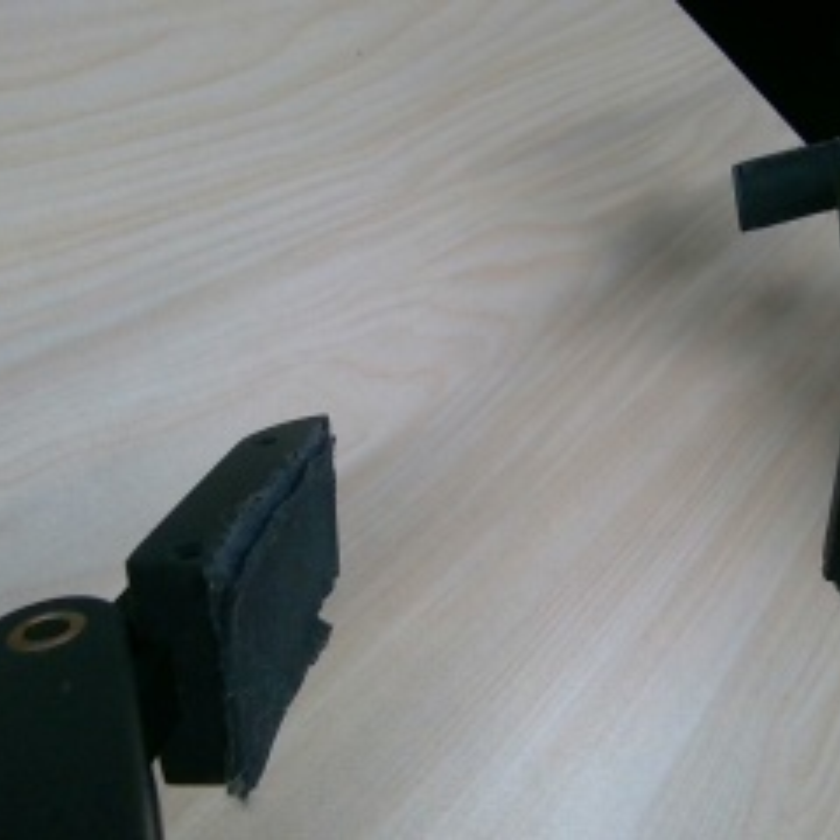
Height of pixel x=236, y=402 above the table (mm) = 0
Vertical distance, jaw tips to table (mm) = 96
